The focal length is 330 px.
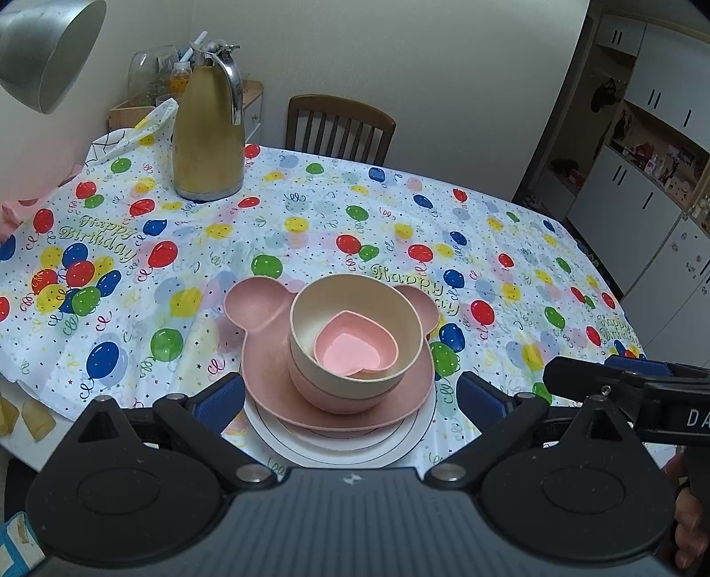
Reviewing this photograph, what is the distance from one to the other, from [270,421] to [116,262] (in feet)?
1.090

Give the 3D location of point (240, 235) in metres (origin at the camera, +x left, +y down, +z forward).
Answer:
(0.165, -0.091, 0.474)

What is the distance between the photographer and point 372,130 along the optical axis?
1.219 meters

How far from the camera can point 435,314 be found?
0.388 metres

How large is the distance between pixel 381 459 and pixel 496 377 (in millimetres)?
211

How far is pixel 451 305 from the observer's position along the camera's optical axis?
486 millimetres

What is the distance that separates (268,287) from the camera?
1.195 feet

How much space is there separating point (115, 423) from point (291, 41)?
1.412 metres

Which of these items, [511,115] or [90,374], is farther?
[511,115]

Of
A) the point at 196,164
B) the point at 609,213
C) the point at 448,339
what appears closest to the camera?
the point at 448,339

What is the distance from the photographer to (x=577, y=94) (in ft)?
7.251

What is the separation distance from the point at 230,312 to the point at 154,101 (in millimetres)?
752

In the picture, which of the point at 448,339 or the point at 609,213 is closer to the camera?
the point at 448,339

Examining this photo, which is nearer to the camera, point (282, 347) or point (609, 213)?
point (282, 347)

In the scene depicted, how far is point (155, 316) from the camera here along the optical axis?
345 mm

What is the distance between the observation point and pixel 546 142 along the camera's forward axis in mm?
2664

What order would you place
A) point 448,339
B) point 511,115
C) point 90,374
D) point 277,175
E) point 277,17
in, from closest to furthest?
point 90,374 → point 448,339 → point 277,175 → point 277,17 → point 511,115

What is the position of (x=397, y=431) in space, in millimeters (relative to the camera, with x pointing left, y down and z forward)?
(-47, 136, 310)

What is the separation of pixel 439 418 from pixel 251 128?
1.207m

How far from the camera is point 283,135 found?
4.315ft

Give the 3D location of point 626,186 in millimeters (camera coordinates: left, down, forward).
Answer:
(-2082, -822, 1754)

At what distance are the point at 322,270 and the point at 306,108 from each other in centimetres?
104.2

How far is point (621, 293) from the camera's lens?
73.90 inches
